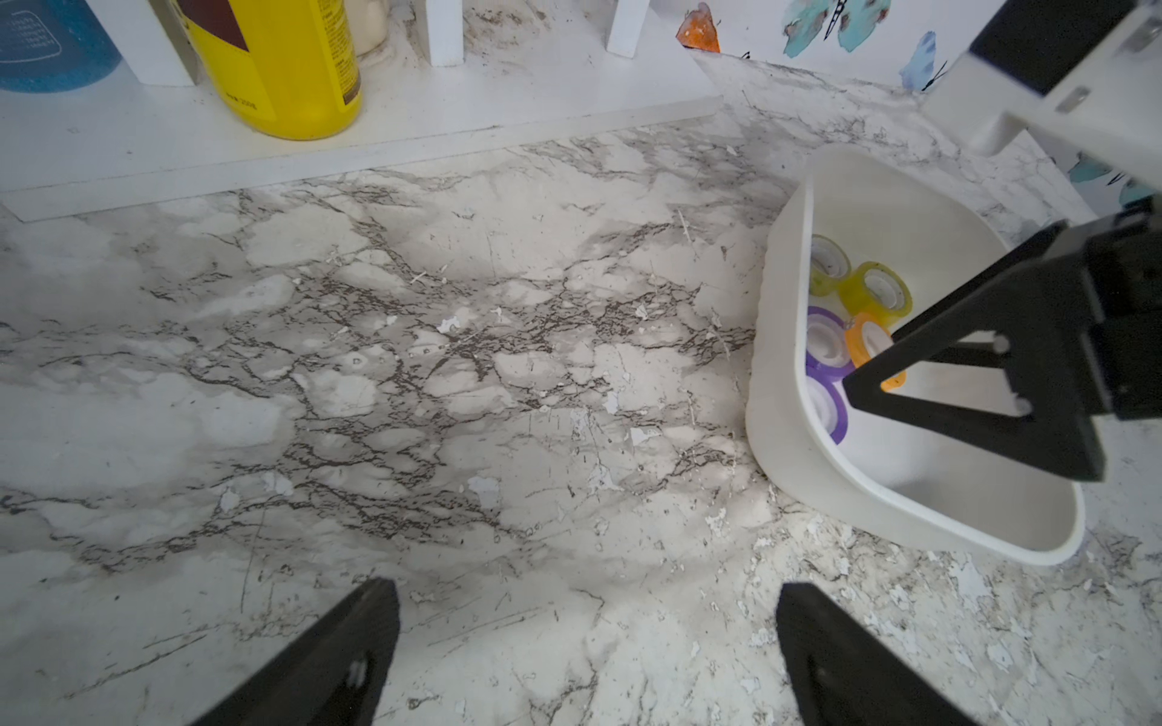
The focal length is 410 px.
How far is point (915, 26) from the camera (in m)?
0.471
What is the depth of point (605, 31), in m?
0.357
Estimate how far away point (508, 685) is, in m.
0.169
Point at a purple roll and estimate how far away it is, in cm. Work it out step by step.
Position in the image: (829, 359)
Edge pixels: (815, 307), (834, 379)
Apparent size = sqrt((834 - 815)^2 + (379 - 307)^2) = 74 px
True size: about 5.1 cm
Depth = focal length * true size / apparent size = 410 * 5.1 / 74 = 28.3 cm
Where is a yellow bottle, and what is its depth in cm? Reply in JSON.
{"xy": [276, 51], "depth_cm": 19.0}
